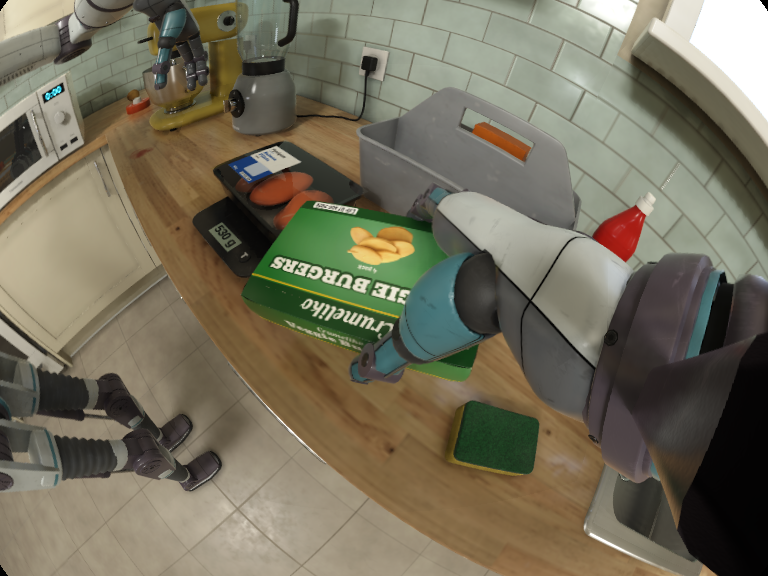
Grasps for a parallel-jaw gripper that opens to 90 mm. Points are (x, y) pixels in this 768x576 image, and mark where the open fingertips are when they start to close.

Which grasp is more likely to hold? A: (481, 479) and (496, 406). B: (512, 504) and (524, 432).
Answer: A

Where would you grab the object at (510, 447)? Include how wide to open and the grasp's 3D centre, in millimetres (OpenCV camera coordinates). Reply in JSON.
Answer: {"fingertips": [[481, 480], [491, 403]], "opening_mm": 89, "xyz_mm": [111, 165, 263]}

